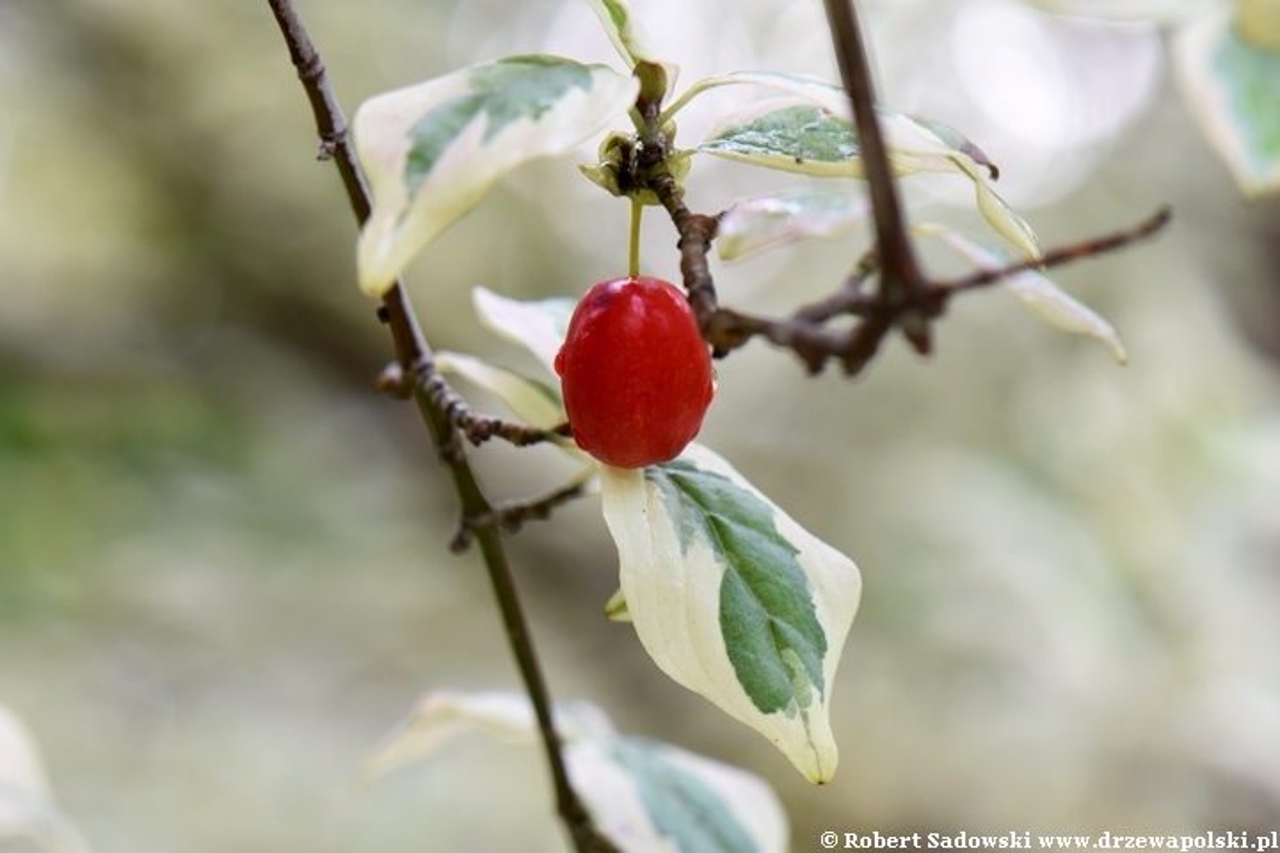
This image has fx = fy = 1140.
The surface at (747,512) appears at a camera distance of 10 cm.
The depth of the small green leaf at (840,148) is 10 cm.
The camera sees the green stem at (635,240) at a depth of 10 cm.
